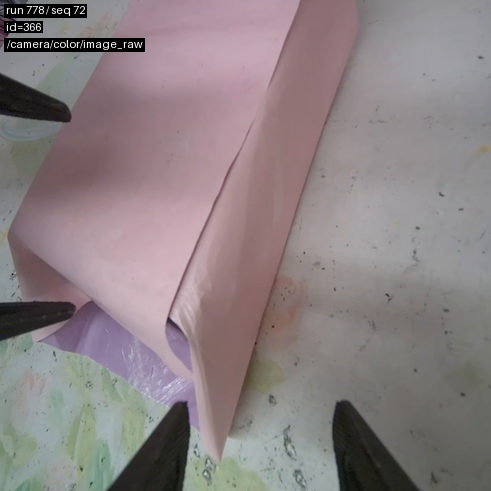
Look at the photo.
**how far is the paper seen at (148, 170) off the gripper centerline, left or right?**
It's 5.2 cm to the left.

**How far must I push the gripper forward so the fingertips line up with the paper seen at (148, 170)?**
7.4 cm in the pointing direction.

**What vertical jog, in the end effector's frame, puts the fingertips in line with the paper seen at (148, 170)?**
6.4 cm up in the tool frame.

